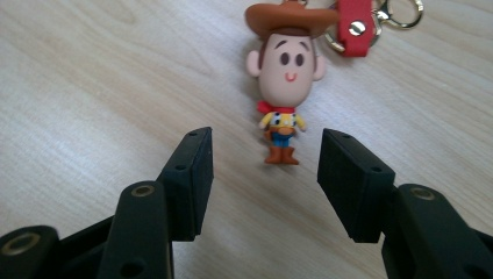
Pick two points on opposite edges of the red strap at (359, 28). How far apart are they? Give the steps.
Actual size ≈ 1.7 cm
Edges: (338, 28), (373, 28)
Size in pixels = 373 − 338 = 35 px
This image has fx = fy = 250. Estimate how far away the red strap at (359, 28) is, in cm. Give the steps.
Distance from the camera = focal length × actual size / size in pixels = 250 × 1.7 / 35 = 12.1 cm
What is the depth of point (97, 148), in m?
0.119
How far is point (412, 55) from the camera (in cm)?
13.6
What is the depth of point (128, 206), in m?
0.061
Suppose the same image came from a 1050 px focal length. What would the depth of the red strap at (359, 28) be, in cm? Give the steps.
Distance from the camera = focal length × actual size / size in pixels = 1050 × 1.7 / 35 = 51.0 cm
